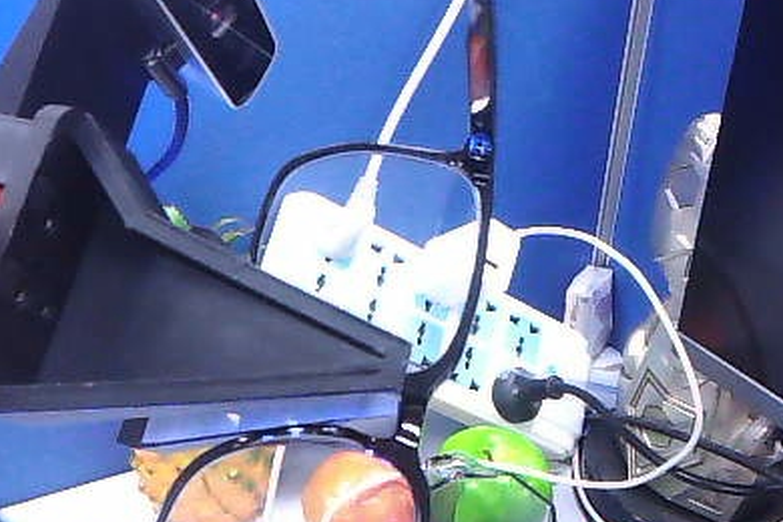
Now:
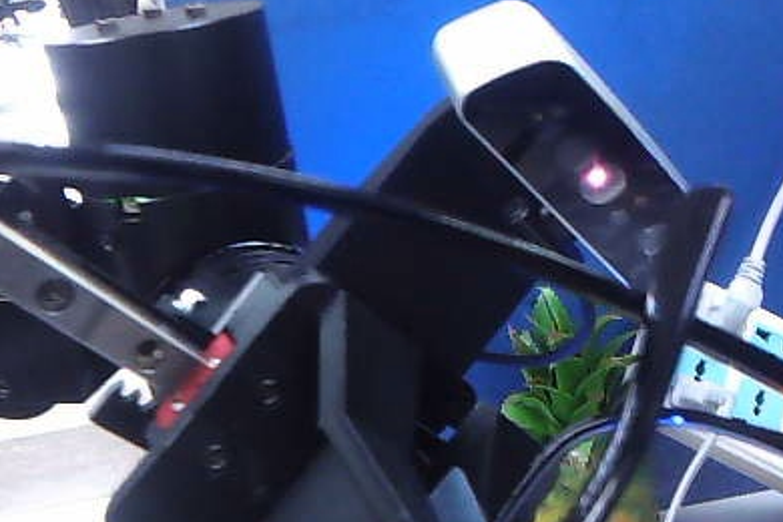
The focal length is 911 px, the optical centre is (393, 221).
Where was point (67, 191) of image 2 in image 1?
out of view
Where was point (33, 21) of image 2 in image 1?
out of view
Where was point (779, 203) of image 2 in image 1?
[392, 124]
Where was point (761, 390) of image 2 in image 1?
[374, 299]
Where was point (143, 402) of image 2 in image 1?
moved
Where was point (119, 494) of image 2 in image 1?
moved
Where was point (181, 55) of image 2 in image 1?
moved
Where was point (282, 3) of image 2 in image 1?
out of view
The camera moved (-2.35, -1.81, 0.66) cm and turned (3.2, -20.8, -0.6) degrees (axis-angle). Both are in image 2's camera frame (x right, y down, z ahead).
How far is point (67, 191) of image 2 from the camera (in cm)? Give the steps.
Match in image 1: out of view, so can't triangulate
Depth ≈ 25.1 cm
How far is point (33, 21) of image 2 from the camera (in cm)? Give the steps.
Match in image 1: out of view, so can't triangulate
Depth ≈ 505.5 cm
